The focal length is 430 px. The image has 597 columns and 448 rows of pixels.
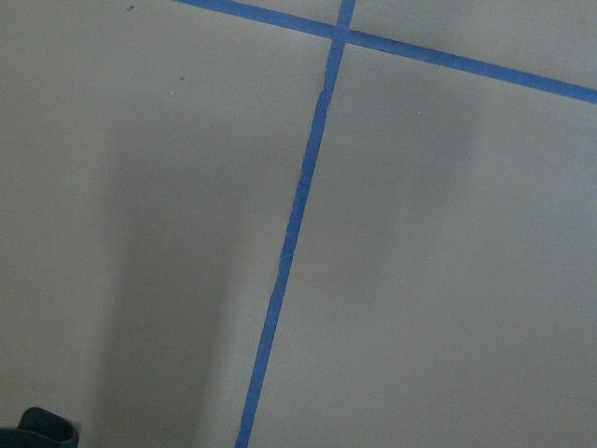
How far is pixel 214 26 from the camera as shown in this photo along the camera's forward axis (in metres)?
0.330

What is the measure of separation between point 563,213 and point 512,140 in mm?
71

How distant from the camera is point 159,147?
1.102 ft

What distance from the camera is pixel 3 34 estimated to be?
1.083 ft

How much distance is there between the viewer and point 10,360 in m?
0.347

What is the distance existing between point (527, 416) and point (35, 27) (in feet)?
1.629

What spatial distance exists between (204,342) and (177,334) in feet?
0.074

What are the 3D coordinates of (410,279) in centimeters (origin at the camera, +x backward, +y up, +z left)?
(-34.3, -4.5, -8.8)

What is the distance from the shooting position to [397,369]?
1.141ft

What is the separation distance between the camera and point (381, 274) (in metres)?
0.342

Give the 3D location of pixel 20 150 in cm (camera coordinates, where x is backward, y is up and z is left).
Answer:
(-33.6, 5.6, 21.8)

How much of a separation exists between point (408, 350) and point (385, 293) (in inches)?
1.97

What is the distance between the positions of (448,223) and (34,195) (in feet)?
1.068

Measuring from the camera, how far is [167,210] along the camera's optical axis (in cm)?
33.9

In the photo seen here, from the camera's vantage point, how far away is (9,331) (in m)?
0.345

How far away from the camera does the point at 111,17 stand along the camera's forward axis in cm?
32.9

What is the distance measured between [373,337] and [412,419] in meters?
0.076

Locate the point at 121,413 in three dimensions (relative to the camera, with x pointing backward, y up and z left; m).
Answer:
(-0.350, -0.155, 0.145)
